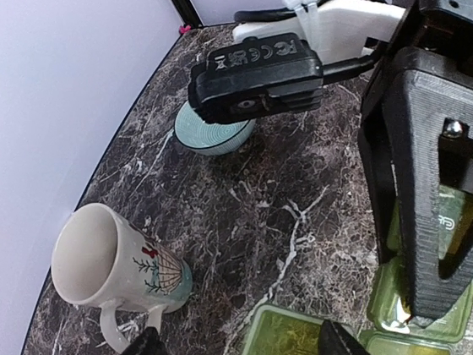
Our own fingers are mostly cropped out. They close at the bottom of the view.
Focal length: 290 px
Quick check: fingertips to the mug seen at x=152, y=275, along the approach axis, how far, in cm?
12.8 centimeters forward.
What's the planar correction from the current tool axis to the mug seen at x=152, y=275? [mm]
78 millimeters to the left / 86 millimeters down.
